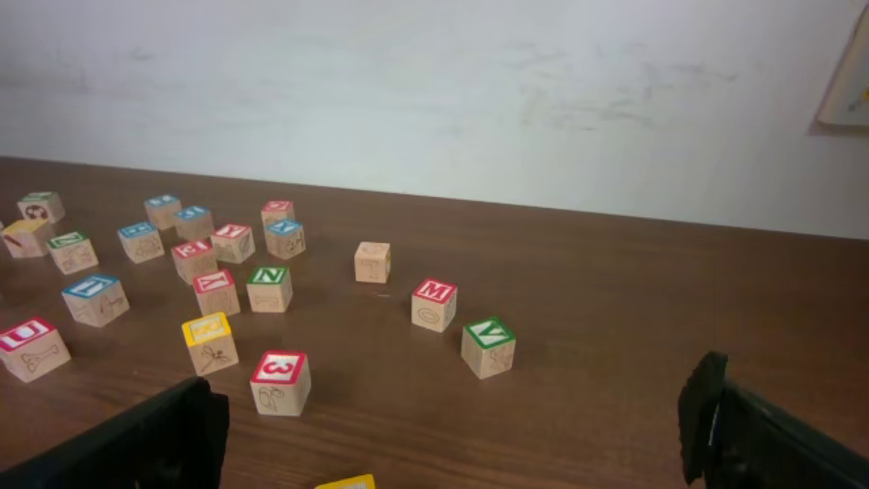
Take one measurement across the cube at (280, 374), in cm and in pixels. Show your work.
Real span ≈ 4.2 cm
Endpoints: (280, 351), (280, 414)
Apparent span = 414 - 351 = 63 px
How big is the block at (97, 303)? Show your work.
Real span ≈ 4.2 cm
Endpoints: (85, 278), (107, 322)
Apparent span = √((107 - 85)² + (322 - 278)²) = 49 px
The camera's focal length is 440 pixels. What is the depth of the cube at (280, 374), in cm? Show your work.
Depth = focal length × real span / apparent span = 440 × 4.2 / 63 = 29.3 cm
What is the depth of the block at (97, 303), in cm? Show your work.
Depth = focal length × real span / apparent span = 440 × 4.2 / 49 = 37.7 cm
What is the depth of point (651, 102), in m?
0.528
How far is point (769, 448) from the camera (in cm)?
6.9
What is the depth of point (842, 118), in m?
0.493
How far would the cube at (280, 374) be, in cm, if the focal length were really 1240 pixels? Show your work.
Depth = focal length × real span / apparent span = 1240 × 4.2 / 63 = 82.7 cm
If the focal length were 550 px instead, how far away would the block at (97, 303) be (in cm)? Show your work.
Depth = focal length × real span / apparent span = 550 × 4.2 / 49 = 47.1 cm
